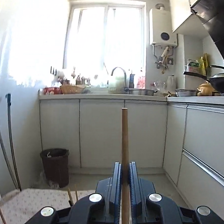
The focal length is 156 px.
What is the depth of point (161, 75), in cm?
184.3
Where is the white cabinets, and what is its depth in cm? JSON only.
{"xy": [102, 133], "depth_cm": 138.5}
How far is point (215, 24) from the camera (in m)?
0.92
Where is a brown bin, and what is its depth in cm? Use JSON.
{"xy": [55, 166], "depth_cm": 111.4}
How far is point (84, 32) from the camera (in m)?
1.80
